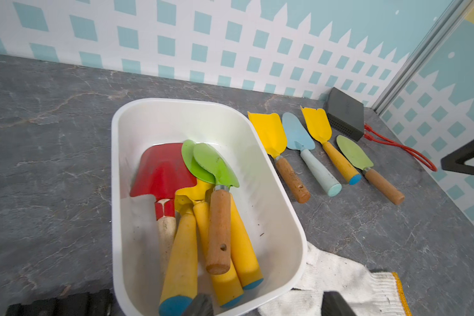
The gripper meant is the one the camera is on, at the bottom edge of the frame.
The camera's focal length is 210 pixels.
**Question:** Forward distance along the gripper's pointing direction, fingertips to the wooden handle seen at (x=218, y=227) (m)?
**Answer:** approximately 0.105 metres

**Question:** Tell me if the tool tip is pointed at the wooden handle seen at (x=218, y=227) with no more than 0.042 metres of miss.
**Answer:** no

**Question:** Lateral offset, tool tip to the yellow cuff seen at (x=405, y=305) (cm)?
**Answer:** 18.3 centimetres to the right

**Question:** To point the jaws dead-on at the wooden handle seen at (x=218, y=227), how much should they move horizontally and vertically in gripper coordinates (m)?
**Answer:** 0.044 metres to the left, 0.040 metres down

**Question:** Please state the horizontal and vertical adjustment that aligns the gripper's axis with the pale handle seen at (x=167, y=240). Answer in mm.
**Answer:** 92 millimetres to the left, 48 millimetres down

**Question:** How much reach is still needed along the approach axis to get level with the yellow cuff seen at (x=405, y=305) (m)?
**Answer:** approximately 0.117 metres

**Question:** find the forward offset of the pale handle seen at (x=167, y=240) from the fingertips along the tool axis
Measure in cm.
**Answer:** approximately 9.7 centimetres

